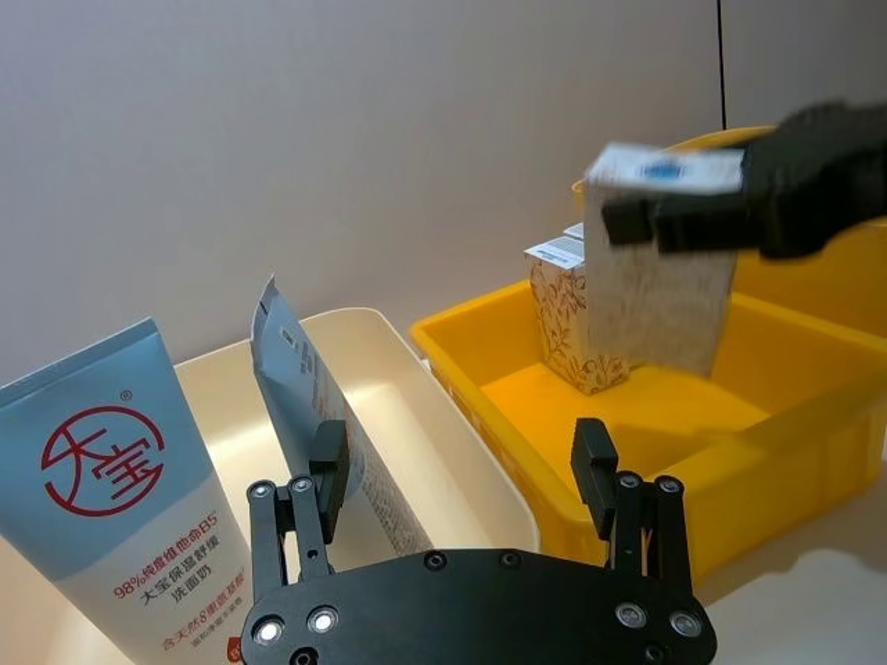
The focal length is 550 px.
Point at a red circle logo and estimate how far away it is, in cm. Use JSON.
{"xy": [103, 453], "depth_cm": 19.4}
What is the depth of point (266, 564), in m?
0.135
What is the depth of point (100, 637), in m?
0.300
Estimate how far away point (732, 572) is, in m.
0.244
